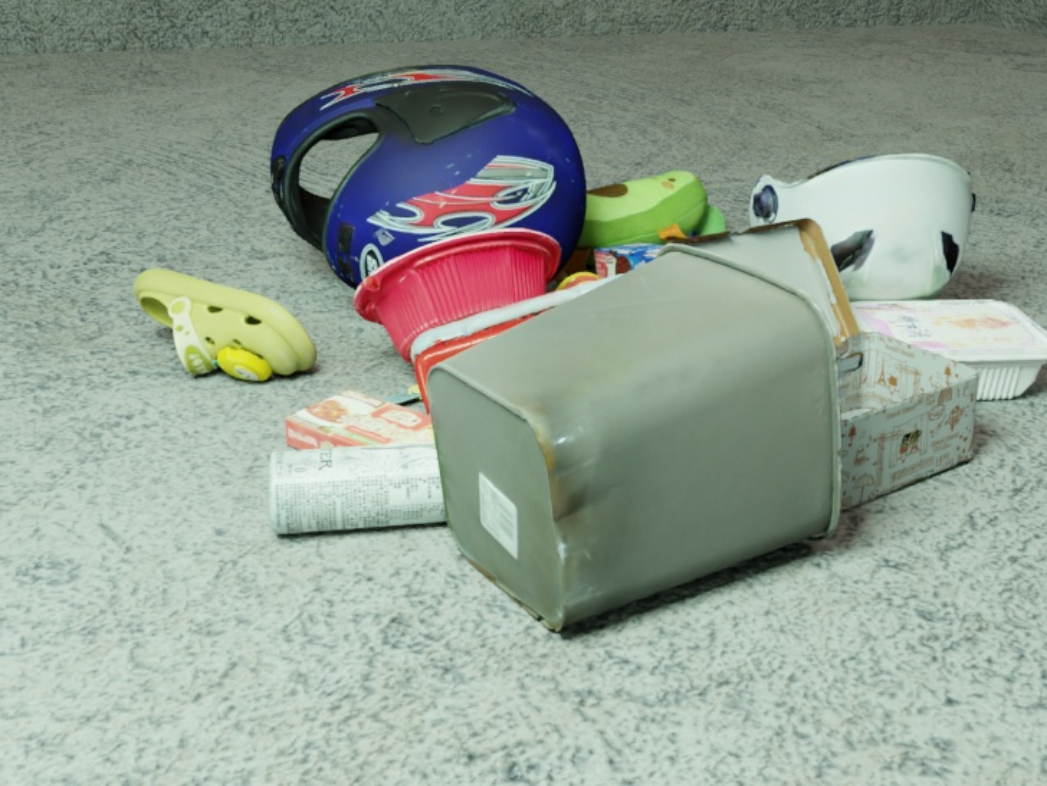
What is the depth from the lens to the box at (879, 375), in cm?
109.3
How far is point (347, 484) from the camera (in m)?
0.911
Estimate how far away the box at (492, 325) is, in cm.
113.2
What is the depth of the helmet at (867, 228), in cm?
133.1
